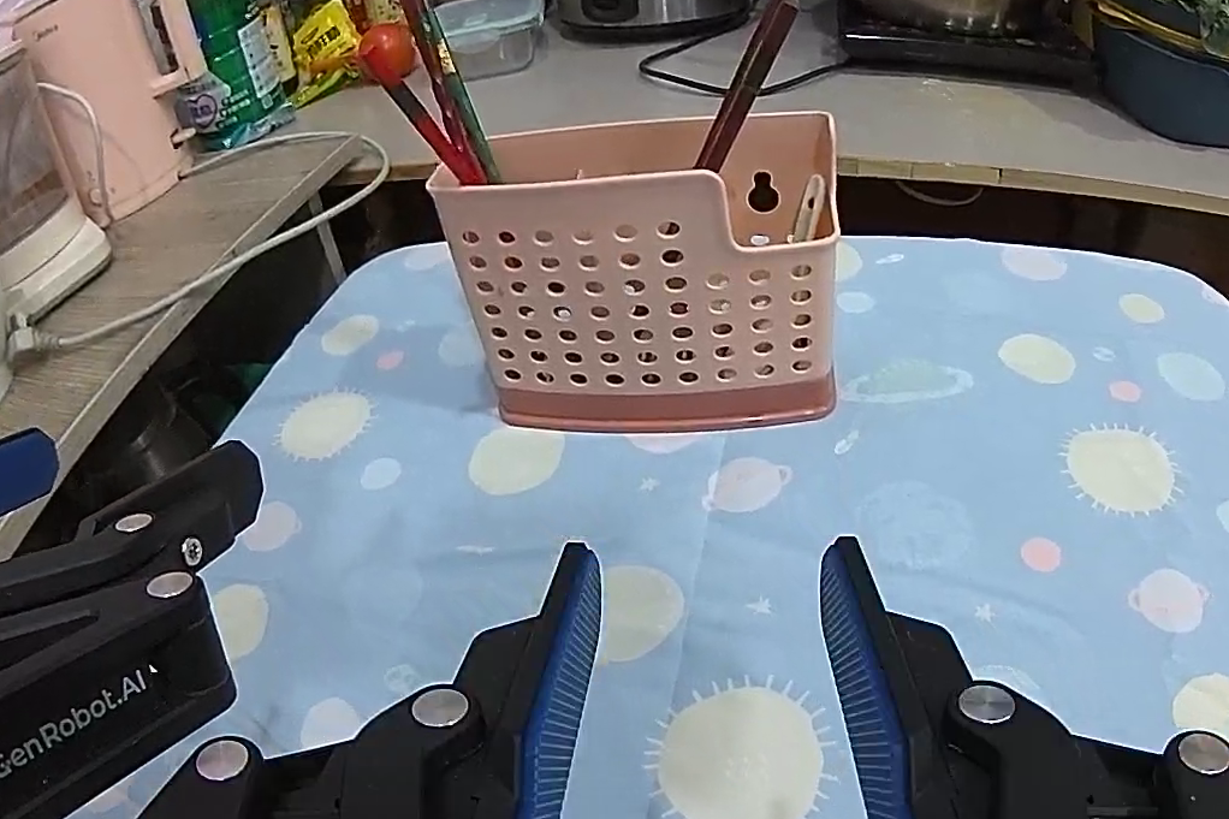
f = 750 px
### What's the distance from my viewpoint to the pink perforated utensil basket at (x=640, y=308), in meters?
0.353 meters.

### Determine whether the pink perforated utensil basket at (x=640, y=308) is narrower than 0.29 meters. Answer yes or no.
Yes.

